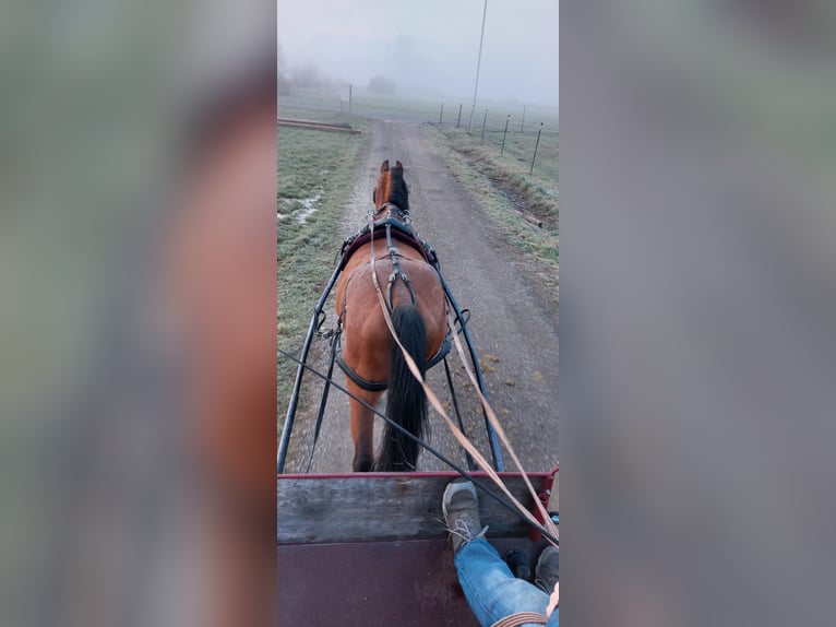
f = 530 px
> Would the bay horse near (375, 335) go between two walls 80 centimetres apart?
Yes.
